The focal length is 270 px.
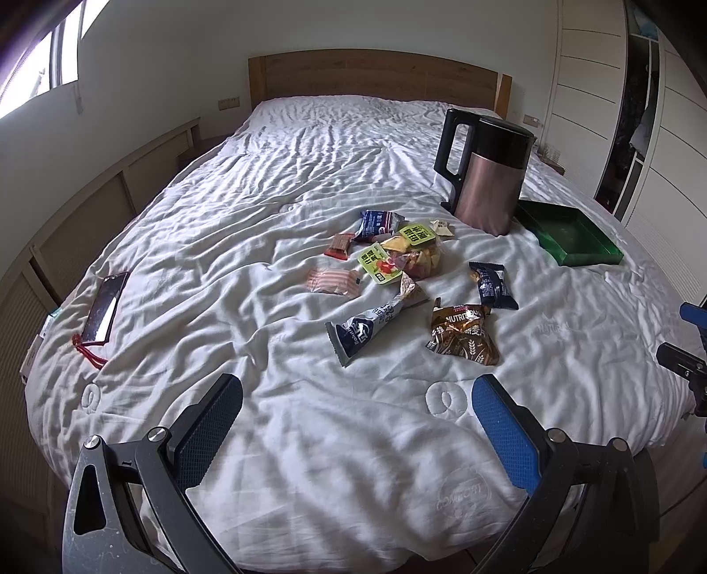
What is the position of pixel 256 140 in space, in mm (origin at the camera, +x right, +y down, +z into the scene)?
(-387, -625, 896)

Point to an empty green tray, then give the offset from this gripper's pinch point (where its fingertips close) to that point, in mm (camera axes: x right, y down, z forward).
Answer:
(570,239), offset (548, -183, 383)

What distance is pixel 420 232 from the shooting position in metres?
0.371

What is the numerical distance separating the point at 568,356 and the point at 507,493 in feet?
0.683

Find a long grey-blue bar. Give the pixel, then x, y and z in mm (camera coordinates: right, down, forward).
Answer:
[369,325], at (17, 31, 302)

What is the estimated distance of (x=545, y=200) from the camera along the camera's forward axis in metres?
0.638

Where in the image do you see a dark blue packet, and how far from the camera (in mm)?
(493, 285), 354 mm

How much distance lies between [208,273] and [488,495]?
46.0 centimetres

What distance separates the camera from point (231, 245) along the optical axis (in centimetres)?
41.1

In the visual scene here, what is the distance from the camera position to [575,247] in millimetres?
490

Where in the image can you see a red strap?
[90,355]

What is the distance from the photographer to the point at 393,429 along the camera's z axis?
0.751ft

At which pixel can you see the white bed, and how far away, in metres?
(265, 199), 0.516 metres

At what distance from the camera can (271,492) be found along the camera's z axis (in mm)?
178

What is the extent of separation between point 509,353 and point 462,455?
145 mm

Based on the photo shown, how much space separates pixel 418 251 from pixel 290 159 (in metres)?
0.576

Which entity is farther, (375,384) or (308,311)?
(308,311)

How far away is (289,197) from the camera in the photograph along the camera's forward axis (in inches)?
21.13

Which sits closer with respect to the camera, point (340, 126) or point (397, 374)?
point (397, 374)

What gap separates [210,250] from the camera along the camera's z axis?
39.6 cm

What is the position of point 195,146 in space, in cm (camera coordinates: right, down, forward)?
(-116.4, -110.4, 150.1)

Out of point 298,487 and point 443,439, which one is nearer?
point 298,487
